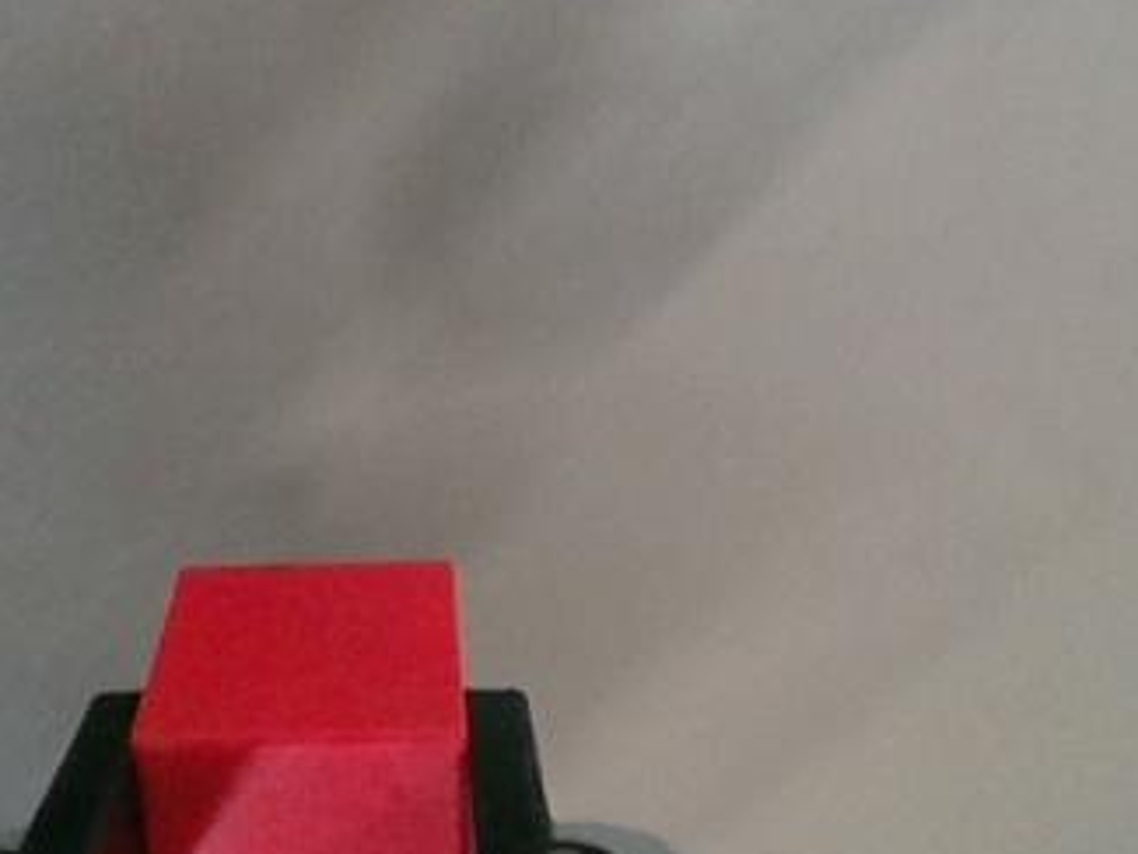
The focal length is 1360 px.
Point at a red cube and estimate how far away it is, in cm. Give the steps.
Position in the image: (306, 771)
Edge pixels: (139, 785), (468, 775)
Apparent size = sqrt((468 - 139)**2 + (785 - 775)**2) = 329 px
Physical size ~ 3.4 cm
Distance from the camera = focal length * physical size / apparent size = 1360 * 3.4 / 329 = 14.1 cm
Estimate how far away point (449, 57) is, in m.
0.201
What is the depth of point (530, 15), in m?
0.200
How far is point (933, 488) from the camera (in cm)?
25.0
